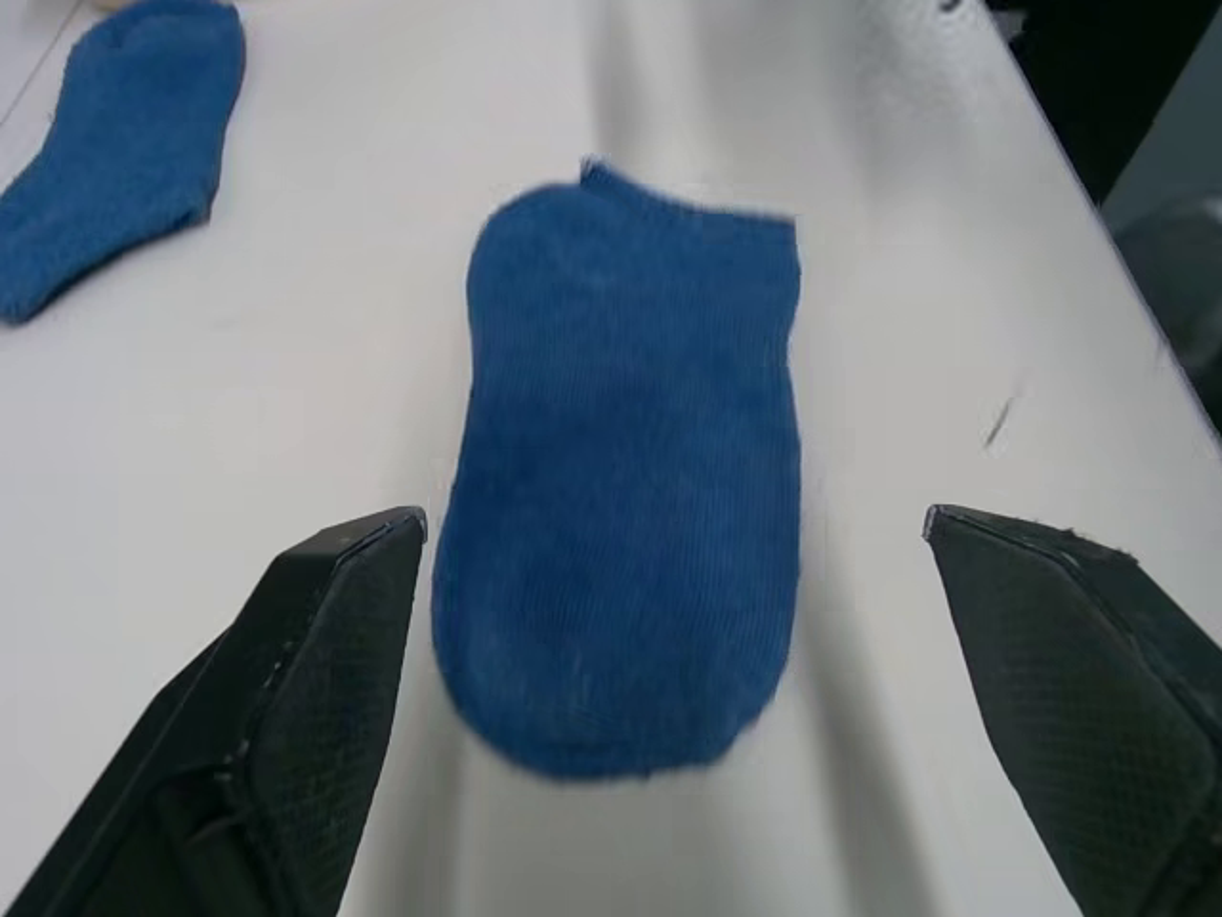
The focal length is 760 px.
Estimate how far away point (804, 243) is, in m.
0.210
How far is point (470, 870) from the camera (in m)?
0.139
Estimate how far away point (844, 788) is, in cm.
13.8
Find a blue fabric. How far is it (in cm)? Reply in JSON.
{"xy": [617, 568], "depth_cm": 15.3}
